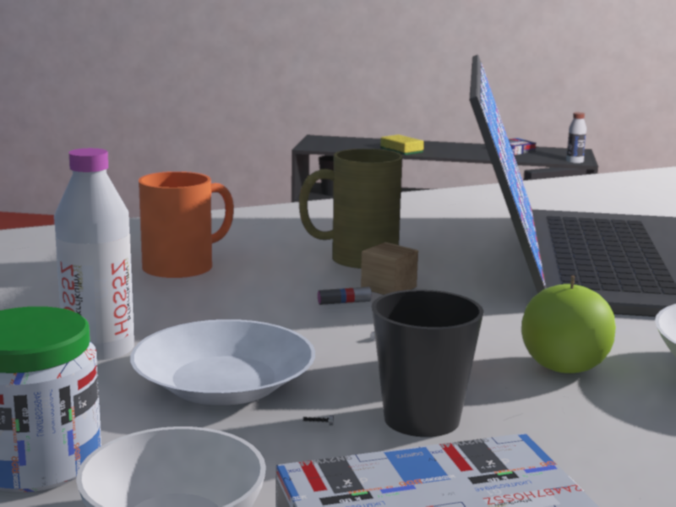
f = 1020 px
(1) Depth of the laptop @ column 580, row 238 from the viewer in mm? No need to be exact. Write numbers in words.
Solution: One thousand one hundred fifty-two millimetres.
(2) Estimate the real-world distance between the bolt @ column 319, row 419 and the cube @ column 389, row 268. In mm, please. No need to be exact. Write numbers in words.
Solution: Two hundred eighty millimetres.
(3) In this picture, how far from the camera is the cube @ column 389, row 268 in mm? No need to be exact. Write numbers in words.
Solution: Nine hundred eighty-five millimetres.
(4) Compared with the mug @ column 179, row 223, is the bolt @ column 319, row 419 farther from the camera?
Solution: No.
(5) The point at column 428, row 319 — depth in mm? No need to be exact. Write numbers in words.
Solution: Seven hundred fifty-eight millimetres.
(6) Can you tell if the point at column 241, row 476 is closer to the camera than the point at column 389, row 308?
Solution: Yes.
